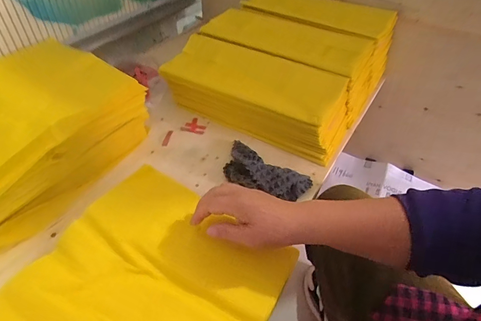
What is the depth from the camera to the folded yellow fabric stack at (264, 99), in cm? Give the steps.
Edges: (161, 65), (342, 140)
Physical size across the line of sight: about 40.7 cm
Size in pixels = sqrt((342 - 161)^2 + (140 - 65)^2) = 196 px
Focal length: about 320 px
Distance from the camera = focal length * physical size / size in pixels = 320 * 40.7 / 196 = 66.4 cm
